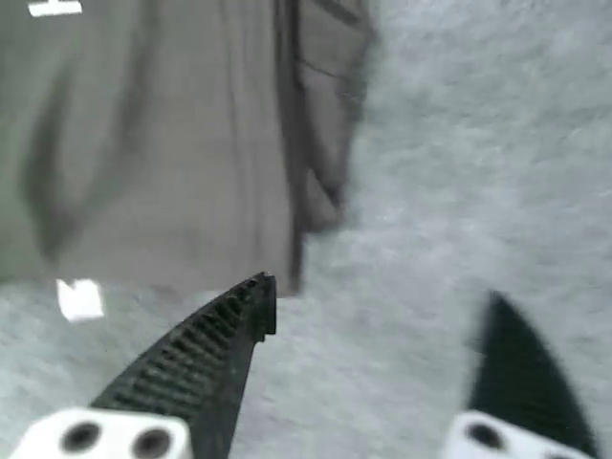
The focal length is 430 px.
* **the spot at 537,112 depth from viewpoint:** 15.4 cm
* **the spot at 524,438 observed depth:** 7.3 cm
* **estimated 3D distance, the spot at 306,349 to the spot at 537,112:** 14.0 cm
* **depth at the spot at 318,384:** 21.9 cm
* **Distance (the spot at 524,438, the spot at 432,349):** 13.4 cm
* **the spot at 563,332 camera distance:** 19.2 cm
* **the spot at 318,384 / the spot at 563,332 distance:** 11.5 cm
